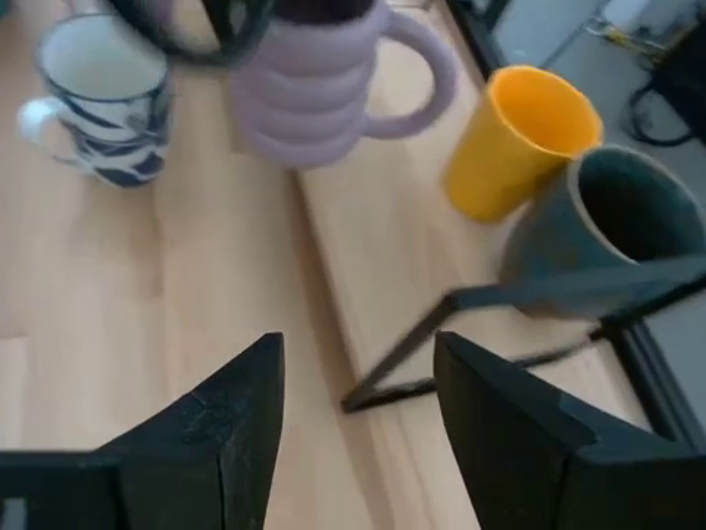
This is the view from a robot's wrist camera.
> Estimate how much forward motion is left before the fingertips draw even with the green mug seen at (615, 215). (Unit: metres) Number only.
0.239
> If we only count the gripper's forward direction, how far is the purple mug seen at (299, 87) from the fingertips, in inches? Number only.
6.9
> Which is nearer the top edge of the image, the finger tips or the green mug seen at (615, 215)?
the green mug seen at (615, 215)
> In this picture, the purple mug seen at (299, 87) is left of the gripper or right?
left
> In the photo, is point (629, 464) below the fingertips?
yes
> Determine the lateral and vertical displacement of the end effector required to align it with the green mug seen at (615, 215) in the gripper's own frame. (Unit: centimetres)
20.3 right, then 3.0 down
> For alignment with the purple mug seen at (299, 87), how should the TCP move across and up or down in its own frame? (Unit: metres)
0.022 left, then 0.056 up
